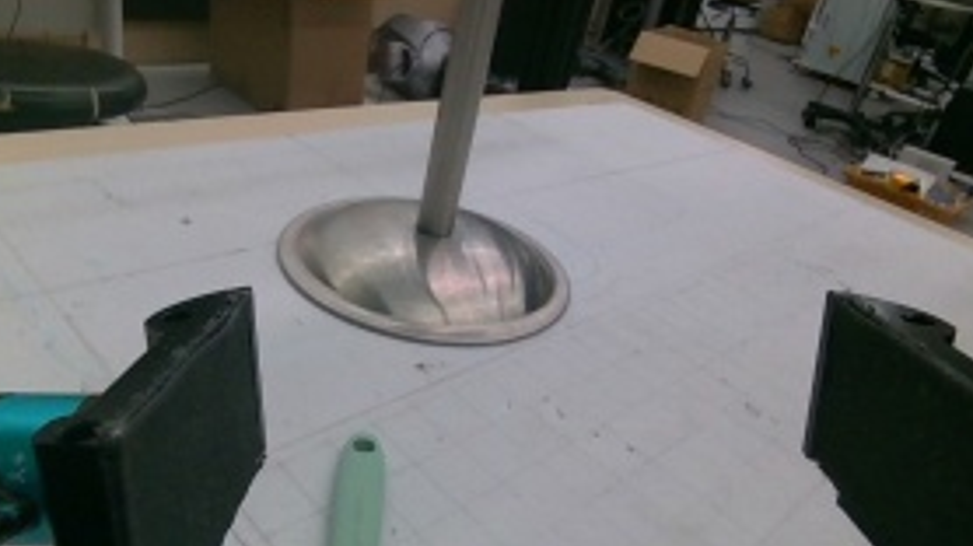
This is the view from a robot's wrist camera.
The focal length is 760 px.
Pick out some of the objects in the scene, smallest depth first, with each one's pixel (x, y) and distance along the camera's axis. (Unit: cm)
metal bowl: [369, 264], 36.7 cm
cardboard box: [673, 68], 294.3 cm

